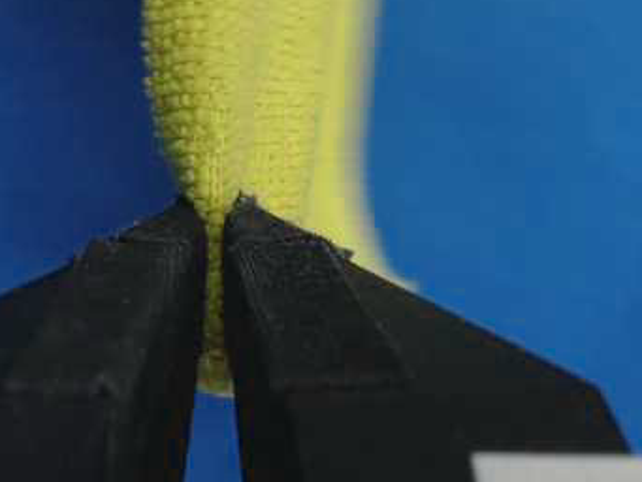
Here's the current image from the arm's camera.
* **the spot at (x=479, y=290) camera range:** 24.7 cm
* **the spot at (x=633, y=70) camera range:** 25.4 cm
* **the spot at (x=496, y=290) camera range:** 24.8 cm
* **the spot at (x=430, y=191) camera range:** 24.7 cm
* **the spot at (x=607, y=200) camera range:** 25.5 cm
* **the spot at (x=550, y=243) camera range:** 25.2 cm
